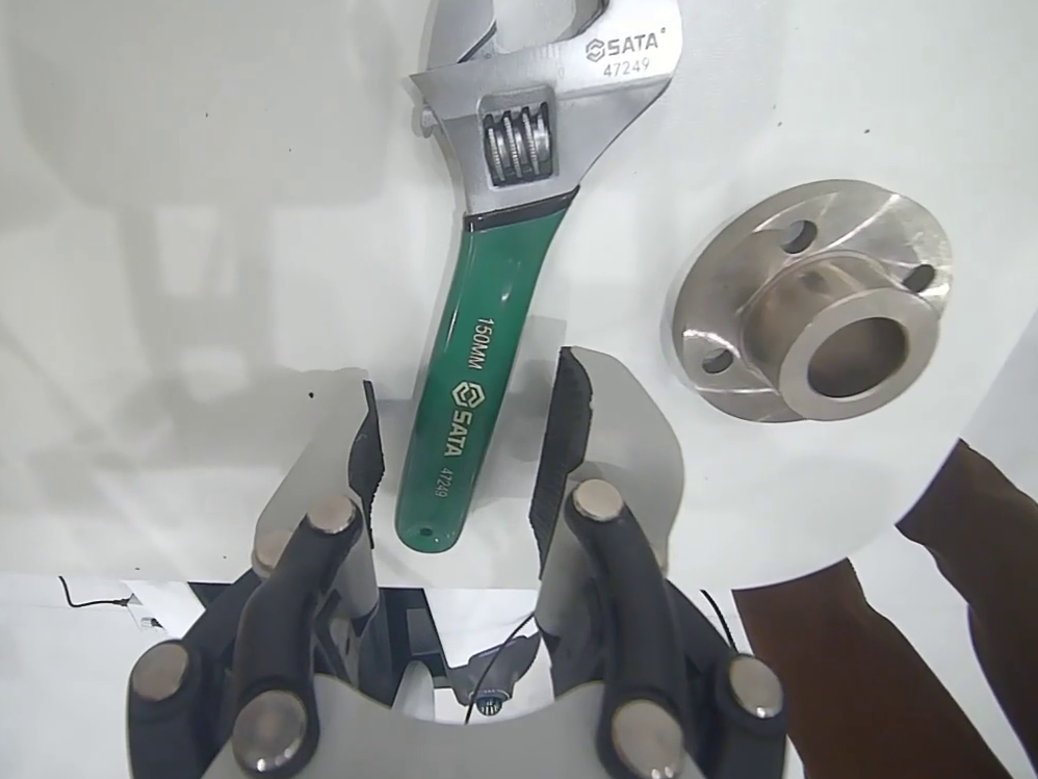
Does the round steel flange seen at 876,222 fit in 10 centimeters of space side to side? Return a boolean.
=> True
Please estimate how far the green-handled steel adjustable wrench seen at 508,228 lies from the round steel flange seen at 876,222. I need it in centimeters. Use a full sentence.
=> The direct distance between the green-handled steel adjustable wrench seen at 508,228 and the round steel flange seen at 876,222 works out to 7.2 centimeters.
